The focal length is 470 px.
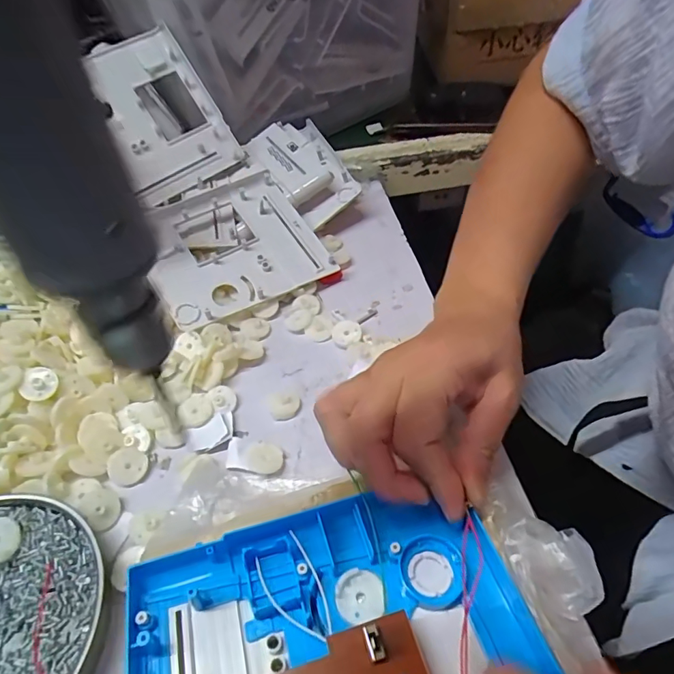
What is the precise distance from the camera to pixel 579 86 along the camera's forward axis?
0.31 metres

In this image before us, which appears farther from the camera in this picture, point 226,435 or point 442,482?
point 226,435

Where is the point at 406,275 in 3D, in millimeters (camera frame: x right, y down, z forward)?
(61, -54, 411)

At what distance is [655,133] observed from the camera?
248 mm

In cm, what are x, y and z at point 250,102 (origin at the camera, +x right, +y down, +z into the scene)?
(-10.0, -27.1, 54.1)

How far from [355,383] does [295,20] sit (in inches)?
17.03

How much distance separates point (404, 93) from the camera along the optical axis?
2.062 feet

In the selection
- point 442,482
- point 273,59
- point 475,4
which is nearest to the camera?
point 442,482

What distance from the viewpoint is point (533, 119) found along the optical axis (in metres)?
0.34

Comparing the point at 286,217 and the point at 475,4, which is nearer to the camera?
the point at 286,217

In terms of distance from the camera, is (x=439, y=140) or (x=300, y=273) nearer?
(x=300, y=273)

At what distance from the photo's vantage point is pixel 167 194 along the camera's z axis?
452mm

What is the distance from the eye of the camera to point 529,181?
0.33 meters

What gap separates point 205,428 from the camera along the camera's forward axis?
0.31 m

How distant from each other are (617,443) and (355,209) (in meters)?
0.32

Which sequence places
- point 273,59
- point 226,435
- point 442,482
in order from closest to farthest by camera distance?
point 442,482 < point 226,435 < point 273,59

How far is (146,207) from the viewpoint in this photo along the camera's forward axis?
17.31 inches

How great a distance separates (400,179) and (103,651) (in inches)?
19.85

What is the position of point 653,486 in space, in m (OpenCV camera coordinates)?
(0.202, 0.095, 0.298)

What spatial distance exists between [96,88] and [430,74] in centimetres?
41.2

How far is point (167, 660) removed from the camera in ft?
0.64

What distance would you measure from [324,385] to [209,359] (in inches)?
3.46

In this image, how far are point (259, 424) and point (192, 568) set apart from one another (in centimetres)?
11.3
